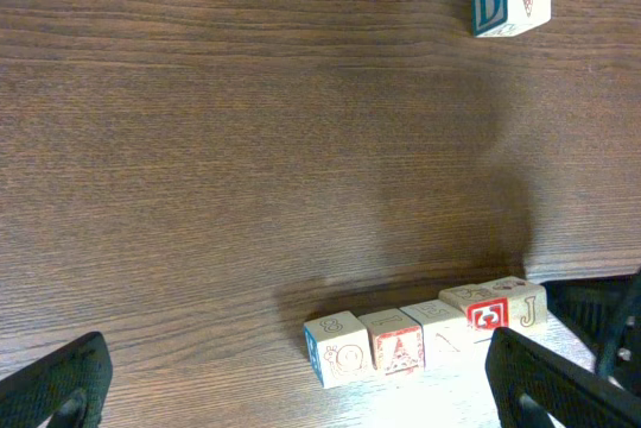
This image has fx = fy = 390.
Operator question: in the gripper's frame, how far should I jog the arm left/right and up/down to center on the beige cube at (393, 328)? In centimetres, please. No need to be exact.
right: 6, down: 9
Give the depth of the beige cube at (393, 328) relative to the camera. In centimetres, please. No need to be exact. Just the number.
23
